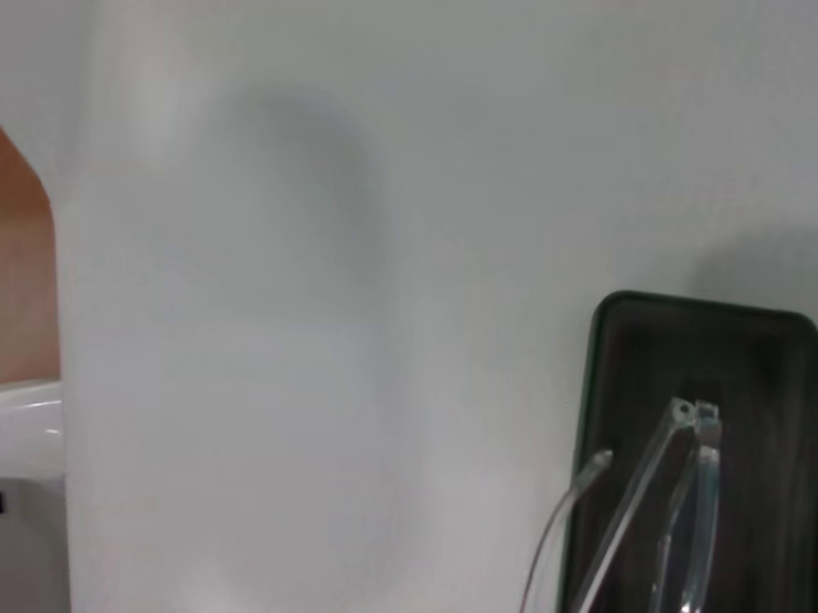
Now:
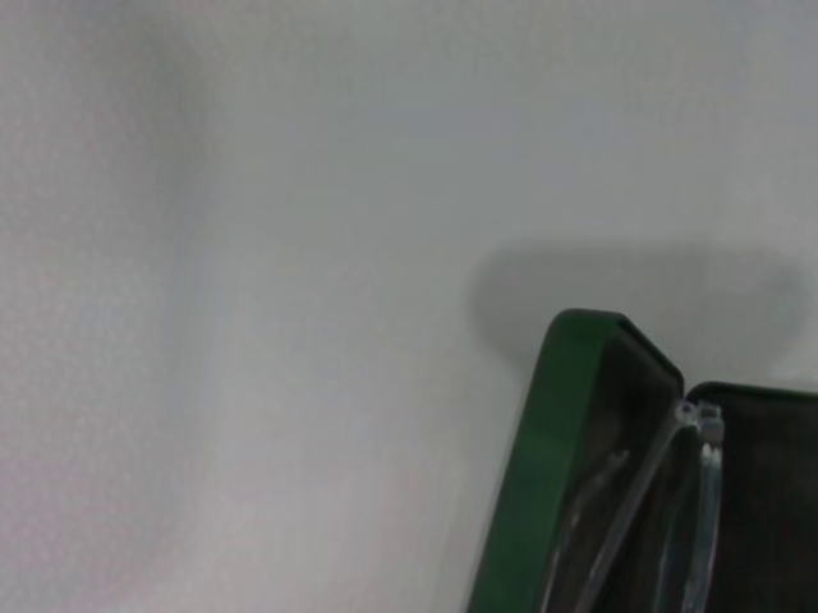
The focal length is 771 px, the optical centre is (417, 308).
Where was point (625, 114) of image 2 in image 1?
[764, 79]
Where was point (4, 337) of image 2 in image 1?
[260, 383]
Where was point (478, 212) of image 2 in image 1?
[632, 203]
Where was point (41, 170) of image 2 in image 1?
[264, 247]
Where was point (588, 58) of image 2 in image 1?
[716, 36]
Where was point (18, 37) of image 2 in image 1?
[229, 146]
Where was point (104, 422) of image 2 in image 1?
[344, 439]
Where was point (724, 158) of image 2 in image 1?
out of view
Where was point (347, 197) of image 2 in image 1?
[508, 216]
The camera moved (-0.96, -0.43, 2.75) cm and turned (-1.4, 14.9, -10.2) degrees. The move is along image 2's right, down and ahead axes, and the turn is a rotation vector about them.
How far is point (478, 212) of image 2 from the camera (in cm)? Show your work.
Same point in image 1: (632, 203)
Lens distortion: small
Corrected for the turn = (632, 203) rotated by (1.4, -14.9, 10.2) degrees = (444, 209)
Disparity in x = 444 - 478 = -34 px
Pixels from centre = 444 - 417 = 27 px
Depth = (focal length × move right - pixels from centre × move ahead) / disparity = (771 × (-0.96) - 27 × 2.75) / (-34) = (-740.16 - 74.25) / (-34) = -814.41 / (-34) = 24.0 cm
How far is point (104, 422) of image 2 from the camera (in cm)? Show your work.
Same point in image 1: (344, 439)
Lens distortion: small
Corrected for the turn = (344, 439) rotated by (1.4, -14.9, 10.2) degrees = (111, 393)
Disparity in y = 393 - 422 = -29 px
Pixels from centre = 393 - 308 = 85 px
Depth = (focal length × move down - pixels from centre × move ahead) / disparity = (771 × (-0.43) - 85 × 2.75) / (-29) = (-331.53 - 233.75) / (-29) = -565.28 / (-29) = 19.5 cm
